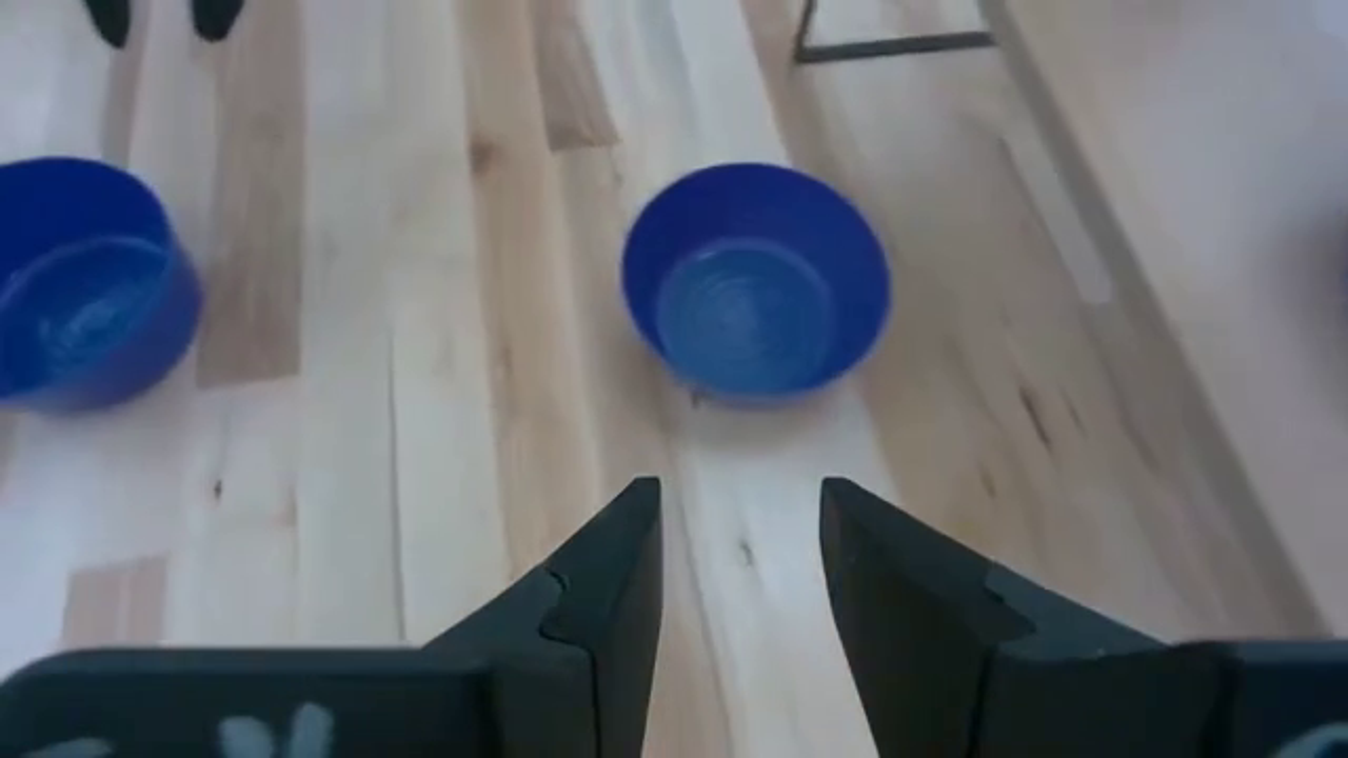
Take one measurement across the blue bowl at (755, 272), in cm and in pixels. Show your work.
True size ≈ 11.3 cm
Edge pixels: (690, 176), (820, 385)
Size in pixels = √((820 − 690)² + (385 − 176)²) = 246 px
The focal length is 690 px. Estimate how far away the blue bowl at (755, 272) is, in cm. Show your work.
Depth = focal length × true size ÷ size in pixels = 690 × 11.3 ÷ 246 = 31.7 cm
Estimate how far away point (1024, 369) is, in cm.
33.3
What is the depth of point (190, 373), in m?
0.308
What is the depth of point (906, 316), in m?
0.341
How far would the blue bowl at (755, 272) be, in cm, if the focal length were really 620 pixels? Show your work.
Depth = focal length × true size ÷ size in pixels = 620 × 11.3 ÷ 246 = 28.5 cm
